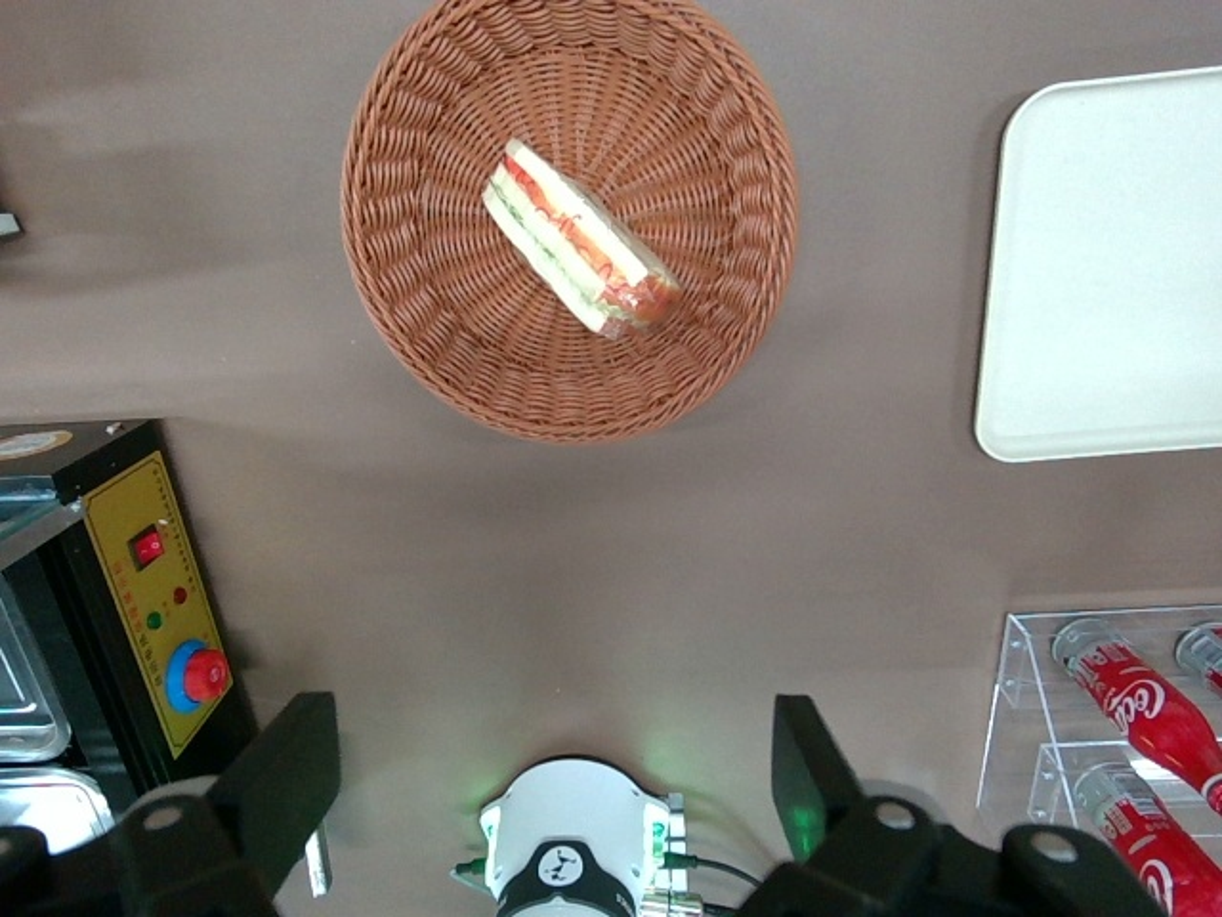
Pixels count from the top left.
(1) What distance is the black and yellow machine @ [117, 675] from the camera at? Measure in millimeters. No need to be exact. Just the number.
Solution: 533
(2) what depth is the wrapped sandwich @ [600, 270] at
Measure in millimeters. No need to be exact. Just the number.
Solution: 420
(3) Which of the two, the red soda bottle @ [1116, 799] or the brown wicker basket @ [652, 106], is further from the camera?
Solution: red soda bottle
